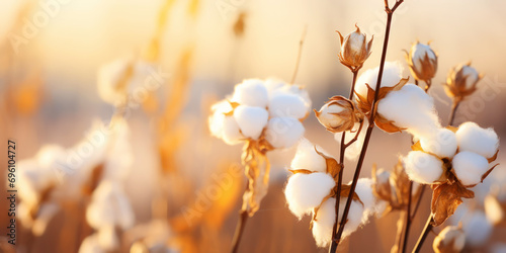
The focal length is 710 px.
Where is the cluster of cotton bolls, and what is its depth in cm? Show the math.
Location: (323, 195)
Edge pixels: (291, 161), (358, 227)
Span in the image = sqrt((358 - 291)^2 + (227 - 161)^2) = 94 px
Real span: about 6.7 cm
Depth = focal length * real span / span in the image = 710 * 6.7 / 94 = 50.6 cm
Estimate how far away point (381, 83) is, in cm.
48.6
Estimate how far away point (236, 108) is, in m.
0.612
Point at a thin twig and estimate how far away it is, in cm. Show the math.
Location: (299, 55)
Edge pixels: (292, 83), (306, 25)
Span in the image = sqrt((306 - 292)^2 + (83 - 25)^2) = 60 px
Real span: about 4.9 cm
Depth = focal length * real span / span in the image = 710 * 4.9 / 60 = 58.0 cm
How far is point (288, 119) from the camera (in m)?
0.595
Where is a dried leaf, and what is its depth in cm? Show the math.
Location: (447, 200)
Edge pixels: (433, 219), (460, 184)
Span in the image = sqrt((460 - 433)^2 + (219 - 184)^2) = 44 px
Real span: about 3.1 cm
Depth = focal length * real span / span in the image = 710 * 3.1 / 44 = 50.0 cm
